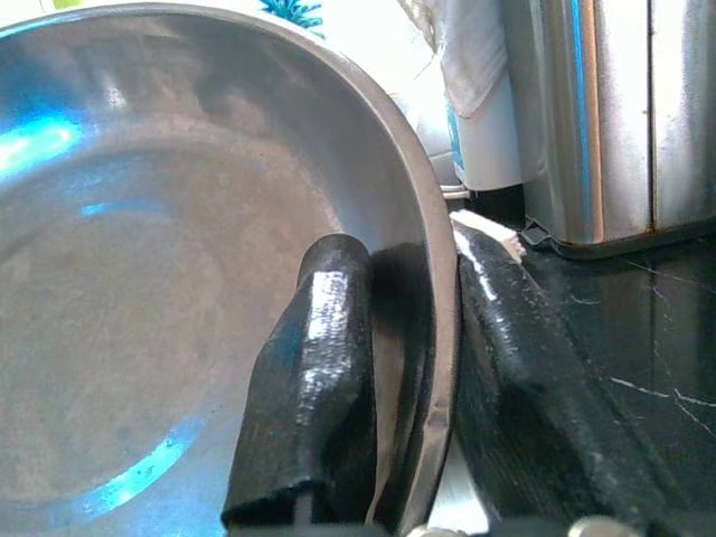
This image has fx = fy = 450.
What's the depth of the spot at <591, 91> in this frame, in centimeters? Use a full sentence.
Measured from the camera, the spot at <591, 91> is 26 cm away.

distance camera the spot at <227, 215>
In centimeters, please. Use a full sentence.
Looking through the camera, the spot at <227, 215> is about 14 cm away.

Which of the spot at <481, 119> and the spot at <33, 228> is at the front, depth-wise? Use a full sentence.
Of the two, the spot at <481, 119> and the spot at <33, 228>, the one nearest the camera is the spot at <33, 228>.

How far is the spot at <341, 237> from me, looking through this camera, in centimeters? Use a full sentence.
Relative to the camera, the spot at <341, 237> sits at a depth of 8 cm.

